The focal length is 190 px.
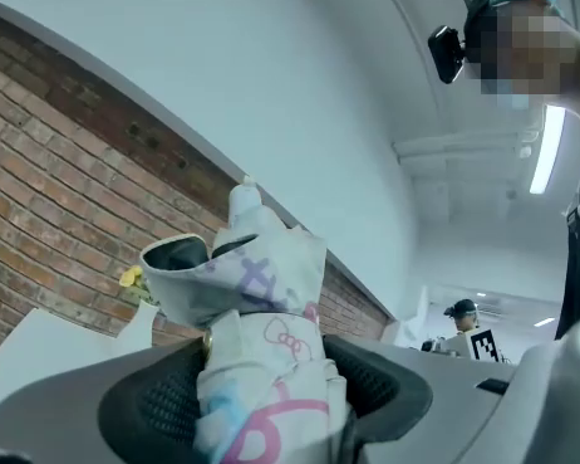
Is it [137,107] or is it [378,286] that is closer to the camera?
[137,107]

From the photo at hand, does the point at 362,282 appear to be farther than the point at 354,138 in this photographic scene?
Yes

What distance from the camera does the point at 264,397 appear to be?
0.050 metres

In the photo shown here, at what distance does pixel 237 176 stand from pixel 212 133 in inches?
6.52

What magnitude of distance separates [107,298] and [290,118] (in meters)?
0.902

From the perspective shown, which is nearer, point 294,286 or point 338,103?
point 294,286

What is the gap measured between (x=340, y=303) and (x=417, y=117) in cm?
188.8

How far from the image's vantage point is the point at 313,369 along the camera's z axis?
0.204 feet

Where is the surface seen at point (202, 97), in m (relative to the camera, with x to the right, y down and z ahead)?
(-0.240, -0.396, 0.455)

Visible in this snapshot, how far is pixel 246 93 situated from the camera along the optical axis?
0.557 meters

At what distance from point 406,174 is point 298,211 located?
1.932m

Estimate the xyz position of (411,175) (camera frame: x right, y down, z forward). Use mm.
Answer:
(1546, -728, 2219)

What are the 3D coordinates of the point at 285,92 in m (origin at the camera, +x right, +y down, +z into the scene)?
(-0.005, -0.562, 0.679)

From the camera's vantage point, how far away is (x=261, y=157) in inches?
24.41

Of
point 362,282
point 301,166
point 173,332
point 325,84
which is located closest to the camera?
point 173,332

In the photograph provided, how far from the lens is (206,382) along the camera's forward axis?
0.056m

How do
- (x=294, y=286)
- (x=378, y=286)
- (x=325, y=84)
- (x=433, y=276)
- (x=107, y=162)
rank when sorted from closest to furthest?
(x=294, y=286)
(x=107, y=162)
(x=325, y=84)
(x=378, y=286)
(x=433, y=276)

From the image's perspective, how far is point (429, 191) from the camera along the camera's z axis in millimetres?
2304

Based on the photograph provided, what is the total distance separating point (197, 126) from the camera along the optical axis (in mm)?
456

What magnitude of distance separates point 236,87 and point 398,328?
302.7 centimetres

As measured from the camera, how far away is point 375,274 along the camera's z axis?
1452mm

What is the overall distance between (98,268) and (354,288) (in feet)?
5.215

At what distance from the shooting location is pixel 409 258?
7.967ft
